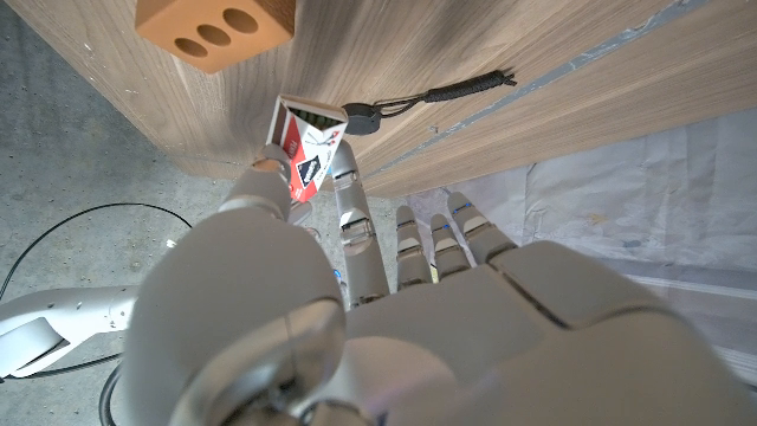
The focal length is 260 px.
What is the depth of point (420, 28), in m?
0.220
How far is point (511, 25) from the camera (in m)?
0.213
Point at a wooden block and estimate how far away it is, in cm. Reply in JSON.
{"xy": [214, 33], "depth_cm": 18.8}
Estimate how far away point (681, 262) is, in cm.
35.4
